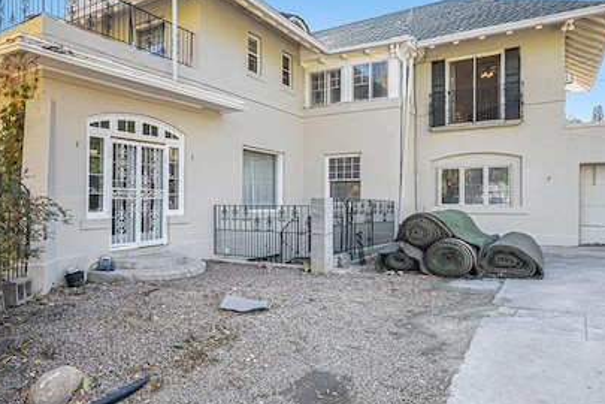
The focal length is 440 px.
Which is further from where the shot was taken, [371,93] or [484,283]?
[371,93]

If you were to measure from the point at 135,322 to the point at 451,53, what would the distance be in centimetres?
1173

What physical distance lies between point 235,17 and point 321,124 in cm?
414

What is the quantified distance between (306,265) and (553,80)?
848 centimetres

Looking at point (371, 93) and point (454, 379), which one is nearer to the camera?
point (454, 379)

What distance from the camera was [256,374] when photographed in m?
3.63

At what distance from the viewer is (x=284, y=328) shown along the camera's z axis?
4802 mm

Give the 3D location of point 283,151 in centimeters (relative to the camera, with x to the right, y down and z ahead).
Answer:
(-60, -142, 1254)

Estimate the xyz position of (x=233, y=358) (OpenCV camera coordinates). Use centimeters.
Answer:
(-64, 142, 394)

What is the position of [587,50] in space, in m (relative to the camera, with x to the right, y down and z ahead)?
(7.81, -4.19, 13.14)

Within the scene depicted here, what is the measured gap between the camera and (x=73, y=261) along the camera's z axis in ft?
21.9

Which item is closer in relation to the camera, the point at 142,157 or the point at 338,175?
the point at 142,157

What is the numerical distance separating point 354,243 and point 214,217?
10.4ft

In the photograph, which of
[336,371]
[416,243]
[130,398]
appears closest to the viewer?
[130,398]

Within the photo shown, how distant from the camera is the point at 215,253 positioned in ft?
32.0

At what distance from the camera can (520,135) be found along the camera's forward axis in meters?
12.5

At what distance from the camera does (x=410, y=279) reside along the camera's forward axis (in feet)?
25.9

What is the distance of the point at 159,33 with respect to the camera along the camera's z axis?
32.3 ft

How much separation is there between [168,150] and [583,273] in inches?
315

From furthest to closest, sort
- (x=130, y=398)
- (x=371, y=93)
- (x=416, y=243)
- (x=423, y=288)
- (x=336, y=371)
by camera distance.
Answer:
(x=371, y=93), (x=416, y=243), (x=423, y=288), (x=336, y=371), (x=130, y=398)

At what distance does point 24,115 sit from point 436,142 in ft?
35.1

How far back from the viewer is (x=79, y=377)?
3.18m

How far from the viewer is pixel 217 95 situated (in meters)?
8.87
